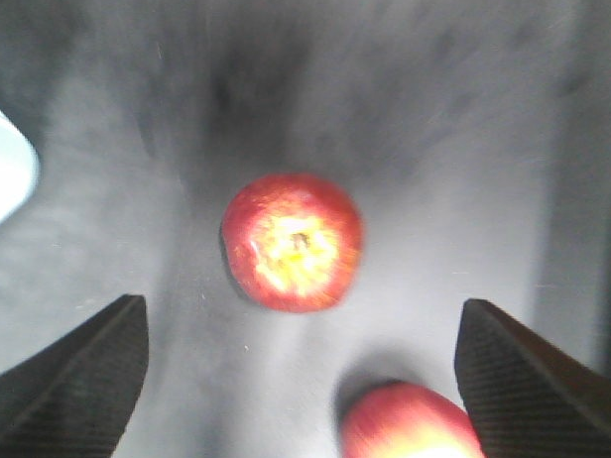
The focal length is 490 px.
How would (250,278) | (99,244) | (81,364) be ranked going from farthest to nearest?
(99,244) → (250,278) → (81,364)

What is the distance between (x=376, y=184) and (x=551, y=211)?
0.359 feet

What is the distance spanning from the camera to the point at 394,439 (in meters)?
0.244

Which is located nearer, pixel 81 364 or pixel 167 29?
pixel 81 364

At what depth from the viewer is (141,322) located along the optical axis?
4.59 inches

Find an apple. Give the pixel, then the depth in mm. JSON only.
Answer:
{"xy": [293, 242], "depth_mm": 225}

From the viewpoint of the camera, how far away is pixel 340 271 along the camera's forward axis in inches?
8.90

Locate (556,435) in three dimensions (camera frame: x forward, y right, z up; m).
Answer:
(0.081, 0.040, -0.033)

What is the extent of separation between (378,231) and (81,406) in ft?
0.743

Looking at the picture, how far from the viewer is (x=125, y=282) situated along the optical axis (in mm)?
287

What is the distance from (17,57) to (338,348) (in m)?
0.255

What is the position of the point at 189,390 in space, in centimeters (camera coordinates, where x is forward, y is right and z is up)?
(28.7, -6.5, -9.2)

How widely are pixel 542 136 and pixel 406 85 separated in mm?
90

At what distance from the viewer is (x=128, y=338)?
10.9 centimetres

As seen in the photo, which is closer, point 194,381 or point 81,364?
point 81,364

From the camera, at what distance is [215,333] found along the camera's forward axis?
289mm

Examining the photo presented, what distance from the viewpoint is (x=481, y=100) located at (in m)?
0.306

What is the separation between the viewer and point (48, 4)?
0.964 feet
